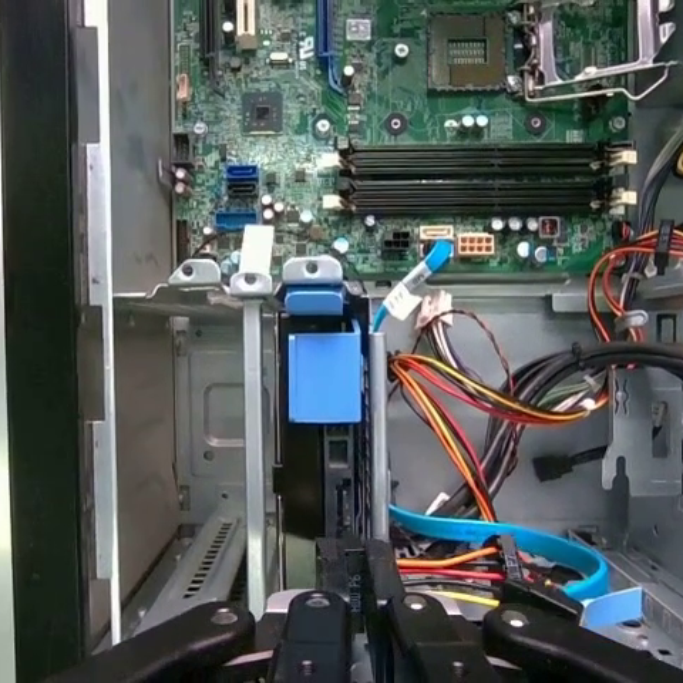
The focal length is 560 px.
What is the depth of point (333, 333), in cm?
16.4
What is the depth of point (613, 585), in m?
0.25
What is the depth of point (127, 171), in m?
0.24
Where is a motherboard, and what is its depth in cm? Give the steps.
Position in the image: (366, 127)
Endpoints: (172, 139), (623, 139)
Size in the image = 623 - 172 = 451 px
True size ≈ 24.1 cm
Distance from the camera = focal length * true size / size in the image = 560 * 24.1 / 451 = 29.9 cm
